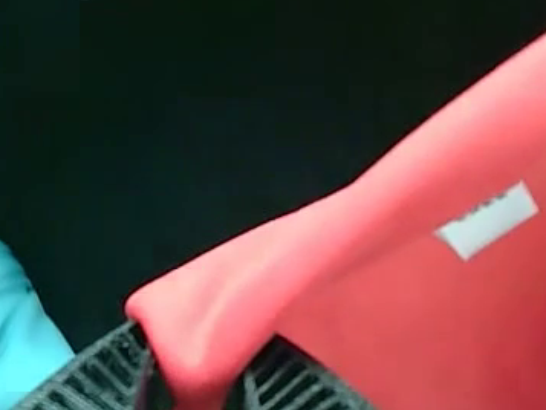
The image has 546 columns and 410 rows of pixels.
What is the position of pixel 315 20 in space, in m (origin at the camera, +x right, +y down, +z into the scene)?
(0.021, -0.091, 0.344)

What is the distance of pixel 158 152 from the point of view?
364 mm

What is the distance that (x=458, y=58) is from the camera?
1.069 ft

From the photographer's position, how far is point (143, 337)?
0.123m

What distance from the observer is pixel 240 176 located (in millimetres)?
351

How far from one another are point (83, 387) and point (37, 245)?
0.293 metres

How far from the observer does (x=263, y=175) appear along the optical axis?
0.347 m

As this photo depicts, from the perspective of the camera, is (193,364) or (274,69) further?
(274,69)

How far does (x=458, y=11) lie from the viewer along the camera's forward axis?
0.327 meters

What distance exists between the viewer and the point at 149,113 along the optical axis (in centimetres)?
36.5

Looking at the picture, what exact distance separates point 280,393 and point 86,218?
0.285 metres

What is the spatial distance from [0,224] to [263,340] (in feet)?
1.005

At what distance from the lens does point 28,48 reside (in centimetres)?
37.0

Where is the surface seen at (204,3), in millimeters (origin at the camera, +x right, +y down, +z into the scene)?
(-35, -102, 354)

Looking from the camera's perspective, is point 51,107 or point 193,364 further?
point 51,107

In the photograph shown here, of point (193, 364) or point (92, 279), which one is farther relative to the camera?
point (92, 279)

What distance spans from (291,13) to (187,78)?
0.063m
